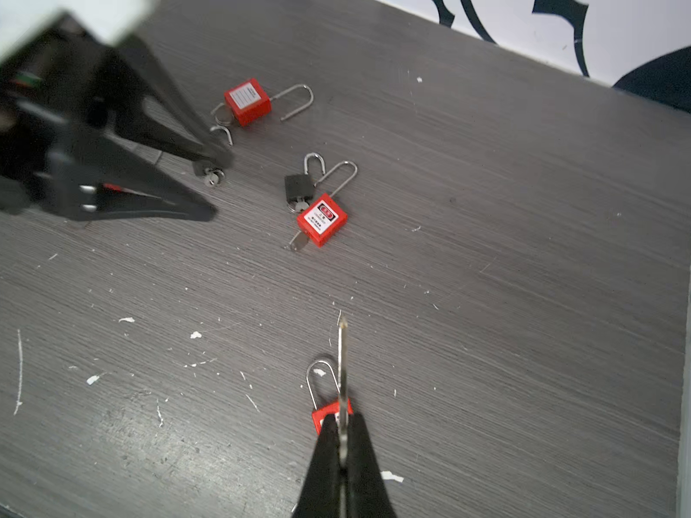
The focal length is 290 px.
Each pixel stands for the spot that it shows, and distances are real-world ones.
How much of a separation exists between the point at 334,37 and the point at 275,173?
226 millimetres

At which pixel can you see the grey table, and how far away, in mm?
(530, 268), 352 mm

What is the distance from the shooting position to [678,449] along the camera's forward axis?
0.308 metres

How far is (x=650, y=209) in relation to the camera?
385mm

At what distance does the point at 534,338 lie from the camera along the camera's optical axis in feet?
1.081

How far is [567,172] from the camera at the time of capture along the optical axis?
393mm

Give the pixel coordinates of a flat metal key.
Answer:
[340, 359]

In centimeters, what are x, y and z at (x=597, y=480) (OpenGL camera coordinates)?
(25.5, -21.0, -29.5)

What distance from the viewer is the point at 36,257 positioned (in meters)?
0.320

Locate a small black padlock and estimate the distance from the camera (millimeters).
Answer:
(297,186), 348 millimeters

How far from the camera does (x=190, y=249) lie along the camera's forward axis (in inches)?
13.09

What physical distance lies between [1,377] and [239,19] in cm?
50.2

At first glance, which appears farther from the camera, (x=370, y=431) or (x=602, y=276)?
(x=602, y=276)

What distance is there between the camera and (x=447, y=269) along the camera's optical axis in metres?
0.345

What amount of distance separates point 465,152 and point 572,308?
221 millimetres

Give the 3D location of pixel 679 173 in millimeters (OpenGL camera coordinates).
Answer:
(455, 109, -403)

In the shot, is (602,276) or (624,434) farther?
(602,276)

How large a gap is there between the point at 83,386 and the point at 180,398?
0.099 metres

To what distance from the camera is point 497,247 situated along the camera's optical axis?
14.05 inches

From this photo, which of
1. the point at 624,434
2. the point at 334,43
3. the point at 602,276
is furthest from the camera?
the point at 334,43
